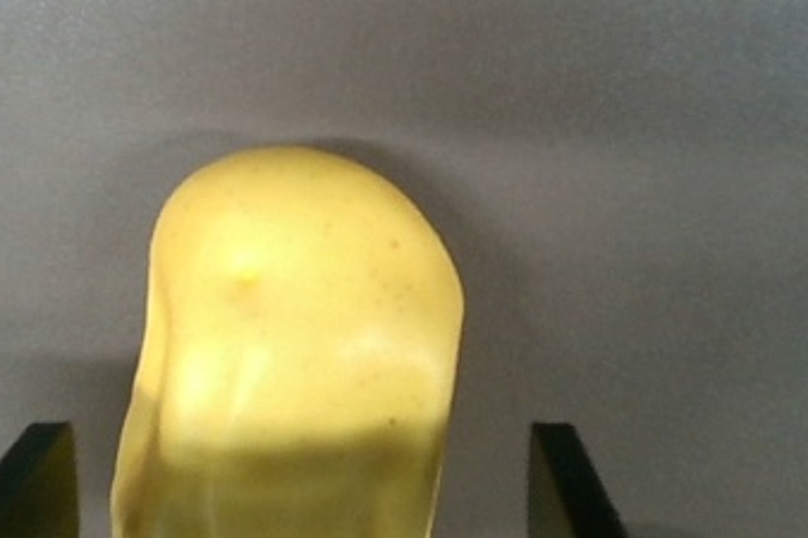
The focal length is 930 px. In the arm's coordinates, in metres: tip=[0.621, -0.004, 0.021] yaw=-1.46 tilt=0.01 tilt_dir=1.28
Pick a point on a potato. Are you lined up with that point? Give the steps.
Potato: at (288, 417)
Where the gripper would land: (303, 496)
Gap right in the image ≈ 0.001 m
Gap up in the image ≈ 0.023 m
Image right, in the arm's axes = (cos(yaw), sin(yaw)) = (cos(-1.46), sin(-1.46)) = (0.111, -0.994)
Image up, in the arm's axes = (-sin(yaw), cos(yaw)) = (0.994, 0.111)
Move = gap right × image right + gap up × image up = 0.001 × (0.111, -0.994) + 0.023 × (0.994, 0.111) = (0.023, 0.002) m
Goal = tip + move = (0.621, -0.004) + (0.023, 0.002) = (0.644, -0.002) m
Distance to move = √(0.023² + 0.002²) = 0.023 m
Lined up (within 0.02 m)? 0.023 ≥ 0.02, so no
